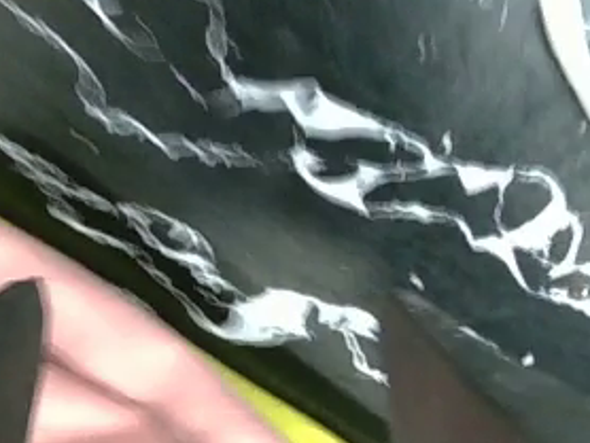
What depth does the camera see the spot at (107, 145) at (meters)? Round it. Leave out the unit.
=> 0.23
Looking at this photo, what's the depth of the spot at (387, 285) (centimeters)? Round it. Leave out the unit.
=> 23
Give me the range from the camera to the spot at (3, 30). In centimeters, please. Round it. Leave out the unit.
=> 23
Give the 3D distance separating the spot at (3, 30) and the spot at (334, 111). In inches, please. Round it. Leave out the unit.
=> 4
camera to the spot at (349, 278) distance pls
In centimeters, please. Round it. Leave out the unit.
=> 24
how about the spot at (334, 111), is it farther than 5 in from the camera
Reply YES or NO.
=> YES
